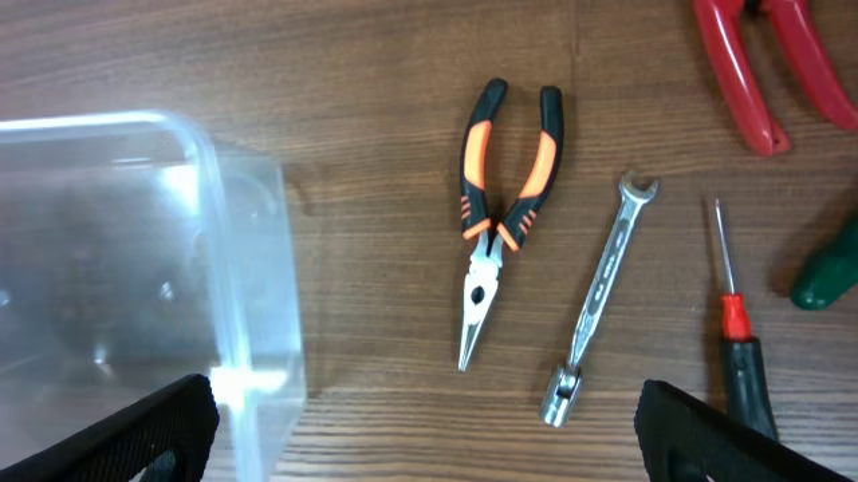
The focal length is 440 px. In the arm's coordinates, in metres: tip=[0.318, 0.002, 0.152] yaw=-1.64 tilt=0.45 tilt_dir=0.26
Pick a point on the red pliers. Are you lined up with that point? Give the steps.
Red pliers: pixel (791, 28)
Where the gripper would land: (466, 299)
Gap right in the picture ≈ 0.162 m
Gap up in the picture ≈ 0.142 m
Picture right, in the arm's axes = (cos(yaw), sin(yaw)) = (cos(-1.64), sin(-1.64)) = (-0.069, -0.998)
Picture up, in the arm's axes = (-sin(yaw), cos(yaw)) = (0.998, -0.069)
Move = gap right · picture right + gap up · picture up = 0.162 · (-0.069, -0.998) + 0.142 · (0.998, -0.069) = (0.131, -0.171) m
Target = tip + move = (0.318, 0.002) + (0.131, -0.171) = (0.449, -0.169) m
Distance to move = √(0.131² + (-0.171)²) = 0.215 m
Lined up (within 0.02 m)? 0.215 ≥ 0.02, so no
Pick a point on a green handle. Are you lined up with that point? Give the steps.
Green handle: pixel (826, 280)
Where the gripper would land: (466, 299)
Gap right in the picture ≈ 0.176 m
Gap up in the picture ≈ 0.016 m
Picture right, in the arm's axes = (cos(yaw), sin(yaw)) = (cos(-1.64), sin(-1.64)) = (-0.069, -0.998)
Picture up, in the arm's axes = (-sin(yaw), cos(yaw)) = (0.998, -0.069)
Move = gap right · picture right + gap up · picture up = 0.176 · (-0.069, -0.998) + 0.016 · (0.998, -0.069) = (0.004, -0.177) m
Target = tip + move = (0.318, 0.002) + (0.004, -0.177) = (0.322, -0.175) m
Distance to move = √(0.004² + (-0.177)²) = 0.177 m
Lined up (within 0.02 m)? 0.177 ≥ 0.02, so no
